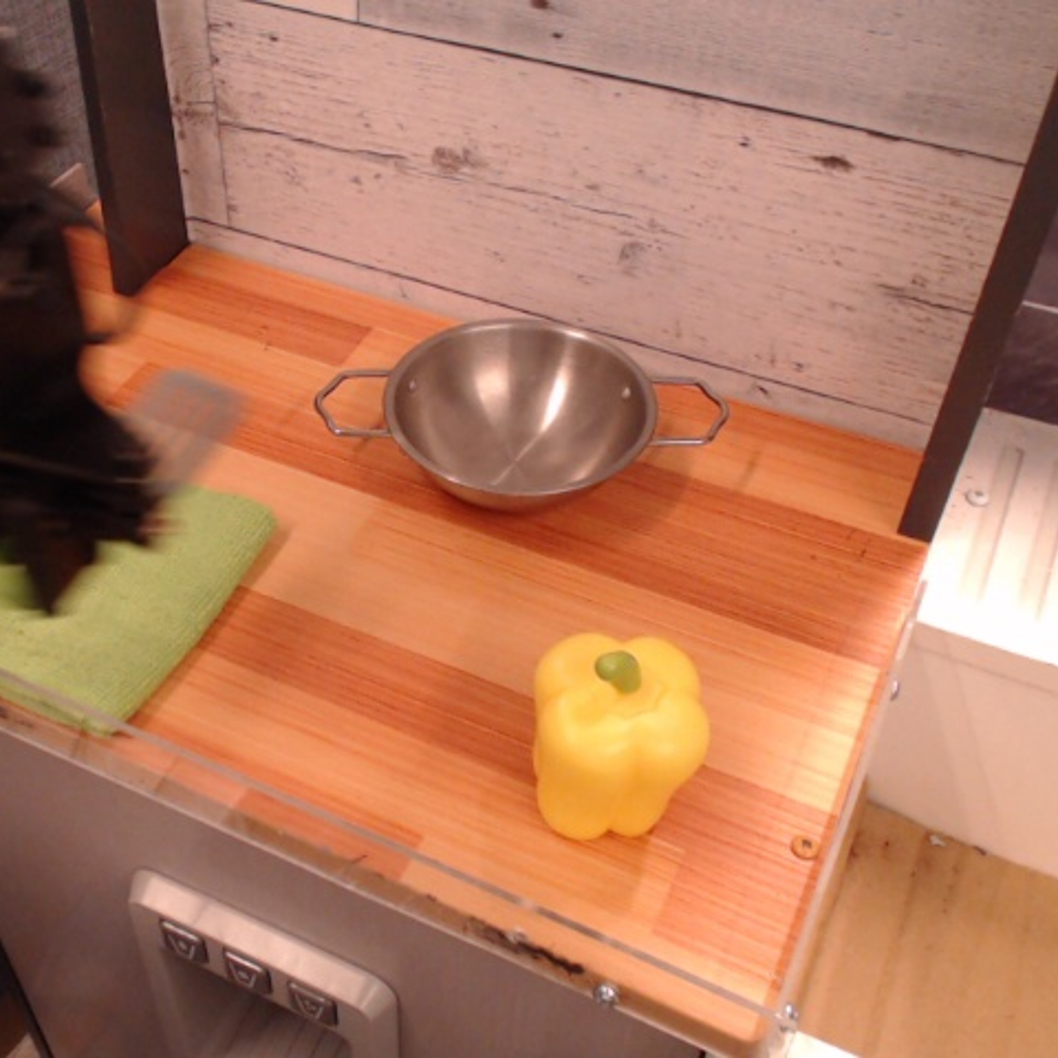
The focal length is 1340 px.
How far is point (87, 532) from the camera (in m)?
0.373
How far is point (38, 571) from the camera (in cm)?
35.3
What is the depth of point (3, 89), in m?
0.277
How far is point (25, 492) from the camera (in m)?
0.331
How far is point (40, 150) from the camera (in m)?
0.298
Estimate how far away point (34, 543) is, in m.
0.341
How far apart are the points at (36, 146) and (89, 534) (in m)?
0.116
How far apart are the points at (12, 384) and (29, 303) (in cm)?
2.0
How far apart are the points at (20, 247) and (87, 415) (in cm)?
4.3
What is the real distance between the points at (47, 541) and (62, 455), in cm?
3.0
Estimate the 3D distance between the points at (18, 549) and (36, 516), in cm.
2.0
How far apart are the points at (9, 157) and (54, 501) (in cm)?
8.7
